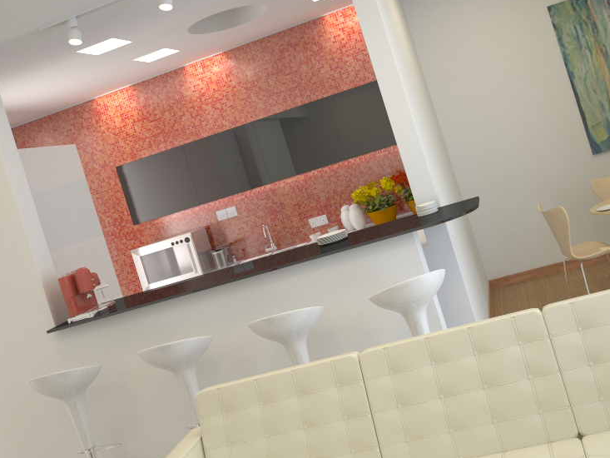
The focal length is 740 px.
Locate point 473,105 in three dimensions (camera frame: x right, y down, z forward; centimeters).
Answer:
(168, -123, 726)

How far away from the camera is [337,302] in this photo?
4657mm

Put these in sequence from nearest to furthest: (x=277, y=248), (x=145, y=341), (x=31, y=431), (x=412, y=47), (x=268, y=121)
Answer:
(x=145, y=341), (x=31, y=431), (x=412, y=47), (x=268, y=121), (x=277, y=248)

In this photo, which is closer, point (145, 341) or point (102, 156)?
point (145, 341)

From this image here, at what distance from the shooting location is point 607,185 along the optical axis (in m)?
6.38

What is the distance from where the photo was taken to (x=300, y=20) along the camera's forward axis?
24.3ft

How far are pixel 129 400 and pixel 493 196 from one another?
161 inches

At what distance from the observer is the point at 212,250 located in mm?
7855

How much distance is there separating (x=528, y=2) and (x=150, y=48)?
365 centimetres

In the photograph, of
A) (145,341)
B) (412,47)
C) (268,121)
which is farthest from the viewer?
(268,121)

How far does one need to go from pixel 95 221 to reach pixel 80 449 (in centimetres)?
190

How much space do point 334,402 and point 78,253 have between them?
3.41 metres

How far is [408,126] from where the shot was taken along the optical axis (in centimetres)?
500

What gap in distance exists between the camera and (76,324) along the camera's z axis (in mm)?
5004

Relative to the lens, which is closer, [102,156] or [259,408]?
[259,408]

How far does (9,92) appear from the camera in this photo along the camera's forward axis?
22.0 feet

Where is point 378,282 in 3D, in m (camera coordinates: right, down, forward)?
(0.45, 0.33, 4.58)

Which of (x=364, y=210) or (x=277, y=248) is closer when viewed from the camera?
(x=364, y=210)

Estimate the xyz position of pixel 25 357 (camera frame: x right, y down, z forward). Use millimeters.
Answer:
(-1947, 889, 5265)

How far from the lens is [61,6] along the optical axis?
464cm

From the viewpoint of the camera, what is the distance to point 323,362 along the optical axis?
3240 millimetres

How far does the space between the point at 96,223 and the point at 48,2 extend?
7.42 ft

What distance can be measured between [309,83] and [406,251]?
11.7ft
